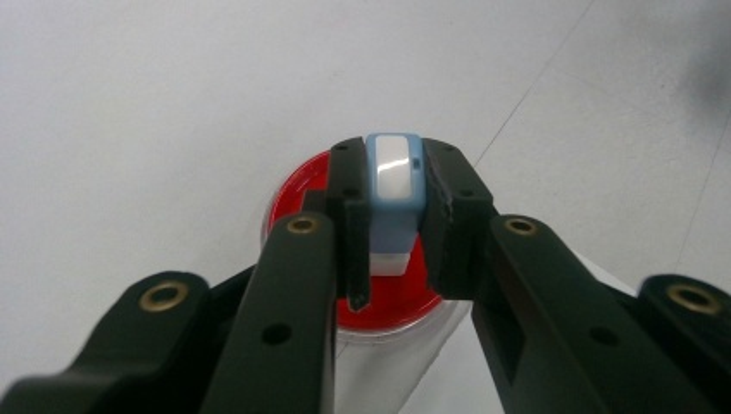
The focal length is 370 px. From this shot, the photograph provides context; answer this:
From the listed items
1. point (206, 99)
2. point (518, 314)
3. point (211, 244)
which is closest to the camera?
point (518, 314)

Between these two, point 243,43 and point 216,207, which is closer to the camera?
point 216,207

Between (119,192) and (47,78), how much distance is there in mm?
87

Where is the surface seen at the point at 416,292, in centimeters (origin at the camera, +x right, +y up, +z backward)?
(1.8, -3.0, -13.0)

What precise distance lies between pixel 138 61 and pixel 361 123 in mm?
126

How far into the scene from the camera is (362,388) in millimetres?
128

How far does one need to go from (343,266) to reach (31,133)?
7.04 inches

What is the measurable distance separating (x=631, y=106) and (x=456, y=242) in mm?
174

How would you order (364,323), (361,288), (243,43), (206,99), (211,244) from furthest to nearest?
1. (243,43)
2. (206,99)
3. (211,244)
4. (364,323)
5. (361,288)

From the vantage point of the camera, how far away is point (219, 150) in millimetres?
172

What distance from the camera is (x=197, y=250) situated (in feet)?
0.489

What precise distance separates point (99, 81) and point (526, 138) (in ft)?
0.716

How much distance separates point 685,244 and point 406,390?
0.444 ft

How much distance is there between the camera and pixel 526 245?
0.237 feet

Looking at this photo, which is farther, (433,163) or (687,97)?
(687,97)

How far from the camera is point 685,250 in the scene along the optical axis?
0.157m

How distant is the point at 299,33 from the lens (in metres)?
0.213

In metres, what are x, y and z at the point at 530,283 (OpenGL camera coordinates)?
(0.028, -0.013, -0.062)

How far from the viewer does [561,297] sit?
59mm

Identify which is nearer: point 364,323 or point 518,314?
point 518,314

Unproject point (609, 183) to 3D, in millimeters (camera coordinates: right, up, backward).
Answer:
(114, 10, -172)

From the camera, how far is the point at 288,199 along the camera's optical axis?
0.144m

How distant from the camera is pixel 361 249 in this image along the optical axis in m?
0.087
